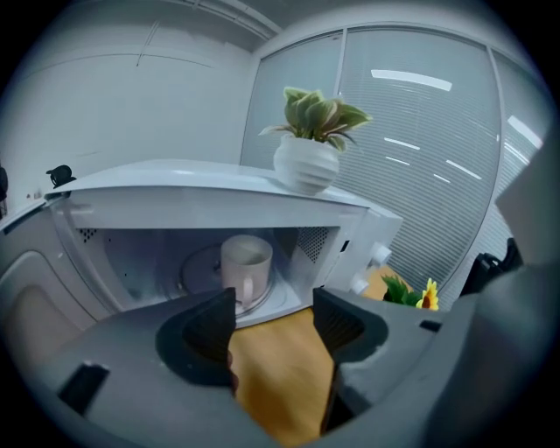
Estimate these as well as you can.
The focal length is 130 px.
Query: Is the spot at [173, 291] or is the spot at [293, 171] the farther one from the camera?
Result: The farther one is the spot at [173, 291].
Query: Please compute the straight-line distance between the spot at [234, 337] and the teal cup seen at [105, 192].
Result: There isn't a teal cup in this view.
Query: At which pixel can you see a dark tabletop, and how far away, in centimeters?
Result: I can't see the dark tabletop here.
